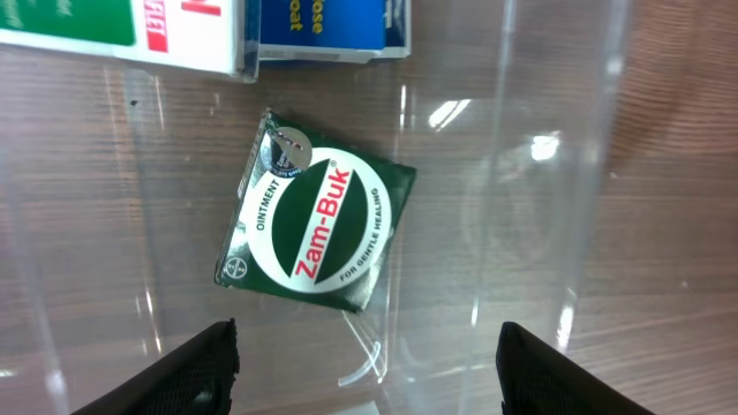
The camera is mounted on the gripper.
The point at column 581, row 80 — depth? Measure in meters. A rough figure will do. About 0.20 meters from the camera.
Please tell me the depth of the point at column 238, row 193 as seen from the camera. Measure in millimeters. The depth is 161 millimeters.
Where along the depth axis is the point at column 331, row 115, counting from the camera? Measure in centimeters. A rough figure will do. I'd say 16 centimeters.
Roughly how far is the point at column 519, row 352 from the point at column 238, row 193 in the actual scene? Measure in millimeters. They're about 125 millimeters apart.
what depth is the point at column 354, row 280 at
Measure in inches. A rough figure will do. Around 6 inches.
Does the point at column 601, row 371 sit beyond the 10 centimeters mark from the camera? Yes
